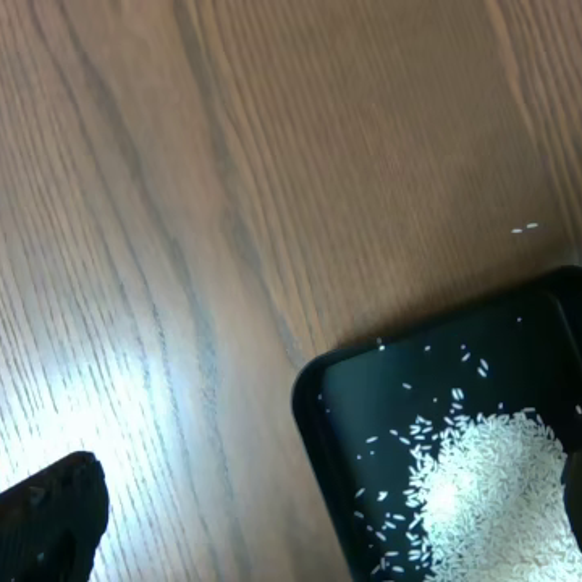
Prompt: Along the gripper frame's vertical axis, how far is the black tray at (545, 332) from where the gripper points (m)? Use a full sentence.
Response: The up/down offset of the black tray at (545, 332) from the tool axis, in the gripper frame, is 0.09 meters down.

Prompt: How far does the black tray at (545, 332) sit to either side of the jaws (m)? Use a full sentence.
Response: Centering the tool tip on the black tray at (545, 332) calls for a sideways translation of 0.13 meters to the right.

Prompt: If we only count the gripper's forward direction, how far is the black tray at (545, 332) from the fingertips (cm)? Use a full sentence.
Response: The gripper's remaining advance to be level with the black tray at (545, 332) is 21 centimeters.

